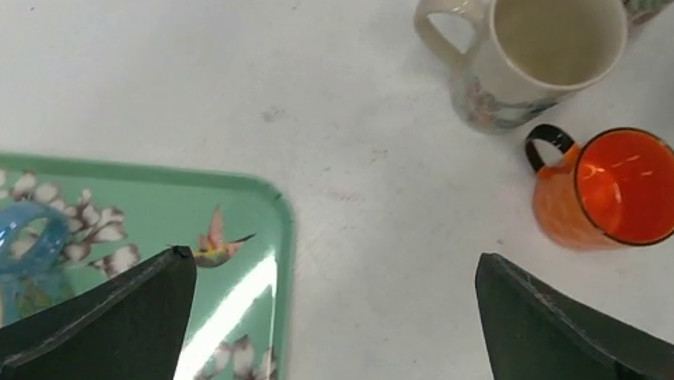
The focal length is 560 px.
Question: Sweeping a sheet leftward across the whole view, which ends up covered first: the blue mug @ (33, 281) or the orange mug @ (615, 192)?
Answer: The orange mug.

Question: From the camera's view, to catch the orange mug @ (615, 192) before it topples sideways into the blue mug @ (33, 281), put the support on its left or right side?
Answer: Left.

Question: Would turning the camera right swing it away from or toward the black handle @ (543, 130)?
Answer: Toward.

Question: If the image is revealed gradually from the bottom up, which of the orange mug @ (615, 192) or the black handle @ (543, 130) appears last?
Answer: The black handle.

